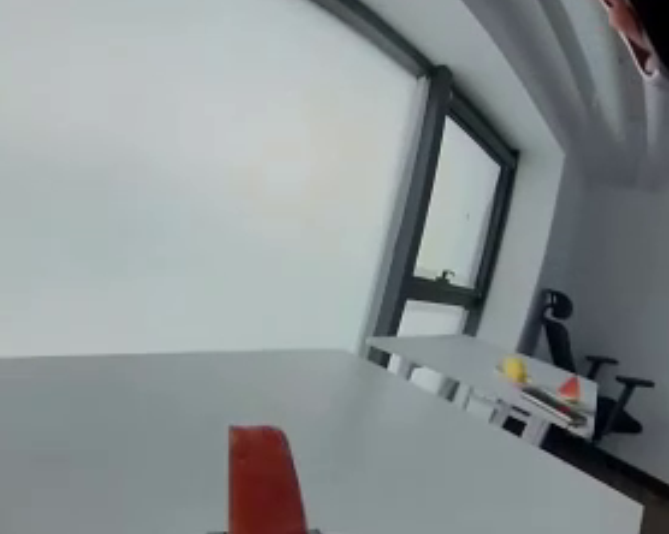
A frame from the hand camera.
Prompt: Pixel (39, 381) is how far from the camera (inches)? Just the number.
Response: 12.9

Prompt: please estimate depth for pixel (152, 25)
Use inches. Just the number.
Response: 28.9

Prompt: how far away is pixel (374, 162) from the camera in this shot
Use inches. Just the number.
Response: 53.0

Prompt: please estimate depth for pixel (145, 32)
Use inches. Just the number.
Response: 28.6

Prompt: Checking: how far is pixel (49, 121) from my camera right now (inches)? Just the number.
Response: 24.0

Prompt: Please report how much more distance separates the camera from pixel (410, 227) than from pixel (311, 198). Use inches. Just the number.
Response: 11.2

